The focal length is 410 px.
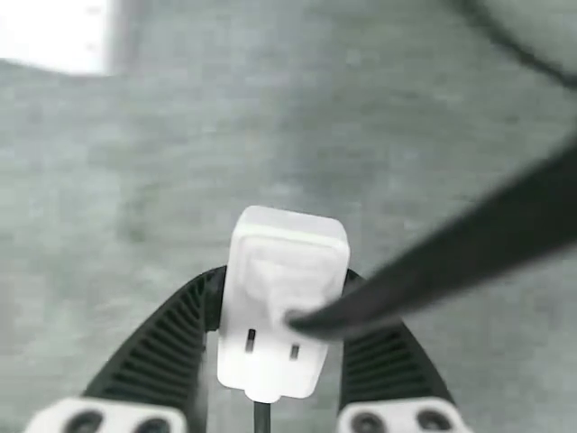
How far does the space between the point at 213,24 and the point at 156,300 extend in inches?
4.92

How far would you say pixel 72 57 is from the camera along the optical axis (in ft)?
0.503

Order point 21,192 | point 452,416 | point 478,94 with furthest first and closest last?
1. point 21,192
2. point 478,94
3. point 452,416

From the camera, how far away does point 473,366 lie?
191mm

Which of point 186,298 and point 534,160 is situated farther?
point 534,160

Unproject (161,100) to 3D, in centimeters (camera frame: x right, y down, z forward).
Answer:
(-5.7, -4.9, 17.3)

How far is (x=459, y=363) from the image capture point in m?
0.191

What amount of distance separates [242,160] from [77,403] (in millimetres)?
119

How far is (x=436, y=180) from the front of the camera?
17.3cm

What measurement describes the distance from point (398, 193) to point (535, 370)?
0.351 feet

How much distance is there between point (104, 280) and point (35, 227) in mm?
39

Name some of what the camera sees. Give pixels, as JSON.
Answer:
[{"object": "socket", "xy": [283, 298]}]

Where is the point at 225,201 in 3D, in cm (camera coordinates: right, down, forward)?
(-3.2, -0.7, 18.1)

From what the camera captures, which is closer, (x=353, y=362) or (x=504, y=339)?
(x=353, y=362)

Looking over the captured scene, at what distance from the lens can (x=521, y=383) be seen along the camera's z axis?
0.629ft

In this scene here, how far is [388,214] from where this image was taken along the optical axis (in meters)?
0.178

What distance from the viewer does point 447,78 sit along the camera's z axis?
0.165 meters

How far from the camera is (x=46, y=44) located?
153 millimetres
